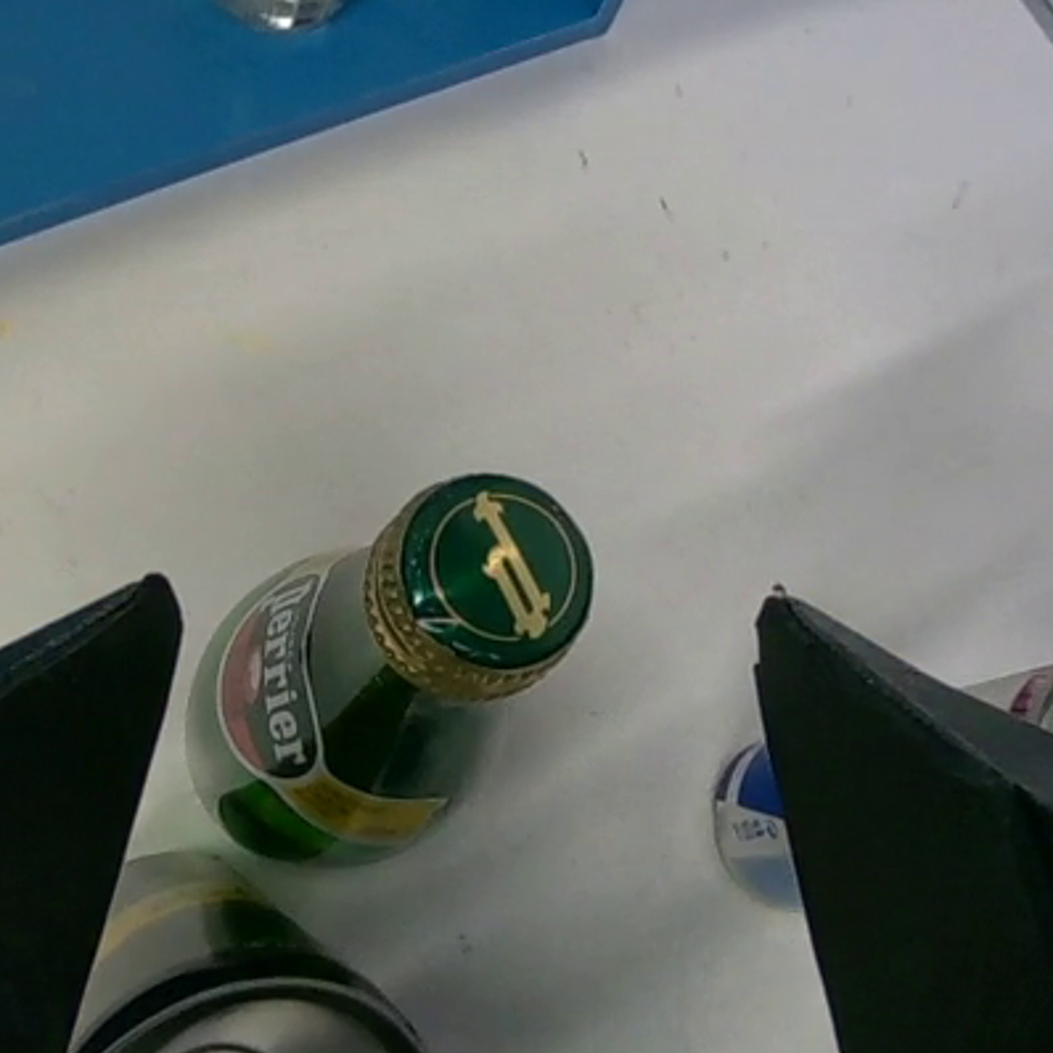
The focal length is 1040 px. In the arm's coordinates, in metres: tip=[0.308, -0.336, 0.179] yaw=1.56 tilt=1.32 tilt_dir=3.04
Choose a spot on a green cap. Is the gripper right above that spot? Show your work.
Green cap: pixel (482, 564)
Where the gripper would land: (462, 613)
Gap right in the picture ≈ -0.005 m
Gap up in the picture ≈ -0.002 m
Picture right, in the arm's axes = (cos(yaw), sin(yaw)) = (cos(1.56), sin(1.56)) = (0.011, 1.000)
Picture up, in the arm's axes = (-sin(yaw), cos(yaw)) = (-1.000, 0.011)
Move = gap right * picture right + gap up * picture up = -0.005 * (0.011, 1.000) + (-0.002) * (-1.000, 0.011) = (0.002, -0.005) m
Target = tip + move = (0.308, -0.336) + (0.002, -0.005) = (0.310, -0.341) m
Length of the move = sqrt(0.002^2 + (-0.005)^2) = 0.005 m
Lined up (within 0.02 m)? 0.005 < 0.02, so yes
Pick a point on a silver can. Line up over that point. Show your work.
Silver can: pixel (223, 1014)
Where the gripper would land: (462, 613)
Gap right in the picture ≈ -0.026 m
Gap up in the picture ≈ -0.052 m
Picture right, in the arm's axes = (cos(yaw), sin(yaw)) = (cos(1.56), sin(1.56)) = (0.011, 1.000)
Picture up, in the arm's axes = (-sin(yaw), cos(yaw)) = (-1.000, 0.011)
Move = gap right * picture right + gap up * picture up = -0.026 * (0.011, 1.000) + (-0.052) * (-1.000, 0.011) = (0.052, -0.027) m
Target = tip + move = (0.308, -0.336) + (0.052, -0.027) = (0.360, -0.363) m
Length of the move = sqrt(0.052^2 + (-0.027)^2) = 0.059 m
Lined up to begin with (within 0.02 m)? 0.059 >= 0.02, so no
